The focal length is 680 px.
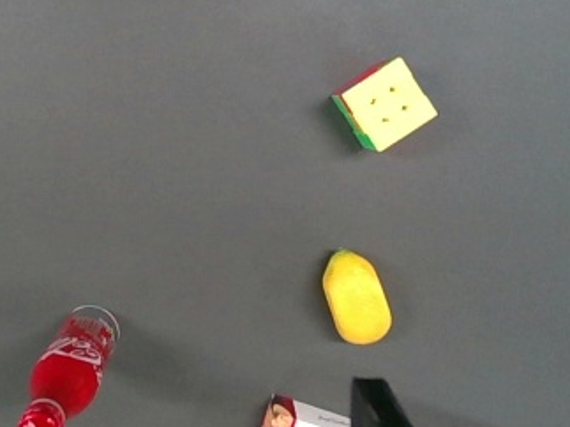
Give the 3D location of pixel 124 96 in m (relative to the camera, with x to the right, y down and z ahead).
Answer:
(-0.143, -0.104, 0.588)

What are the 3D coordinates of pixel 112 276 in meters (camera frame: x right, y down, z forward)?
(-0.159, 0.058, 0.615)

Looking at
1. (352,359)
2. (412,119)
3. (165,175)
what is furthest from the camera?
(352,359)

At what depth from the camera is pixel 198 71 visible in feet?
1.94

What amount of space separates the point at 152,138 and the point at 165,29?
98 mm

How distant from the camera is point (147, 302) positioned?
24.53 inches

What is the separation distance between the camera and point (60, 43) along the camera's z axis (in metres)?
0.57

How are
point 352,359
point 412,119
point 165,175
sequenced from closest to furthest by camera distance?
1. point 412,119
2. point 165,175
3. point 352,359

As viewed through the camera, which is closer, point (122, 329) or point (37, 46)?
point (37, 46)

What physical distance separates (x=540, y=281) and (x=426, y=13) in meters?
0.27

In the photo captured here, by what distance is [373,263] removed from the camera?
0.64m

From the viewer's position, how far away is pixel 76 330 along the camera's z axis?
1.851 ft

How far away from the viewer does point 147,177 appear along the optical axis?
603mm

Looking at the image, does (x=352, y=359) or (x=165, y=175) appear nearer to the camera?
(x=165, y=175)

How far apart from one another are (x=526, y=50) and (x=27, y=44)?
44.2 cm

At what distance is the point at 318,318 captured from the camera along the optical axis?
25.34 inches

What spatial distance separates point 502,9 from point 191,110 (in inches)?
11.27

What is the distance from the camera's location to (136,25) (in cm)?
57.9

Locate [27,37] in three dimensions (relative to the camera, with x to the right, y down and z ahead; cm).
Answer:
(-22.8, -15.6, 56.9)

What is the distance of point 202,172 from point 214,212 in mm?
39

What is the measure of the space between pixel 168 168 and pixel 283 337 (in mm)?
189

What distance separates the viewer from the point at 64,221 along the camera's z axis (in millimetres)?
601

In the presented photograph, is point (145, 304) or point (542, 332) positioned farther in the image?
point (542, 332)
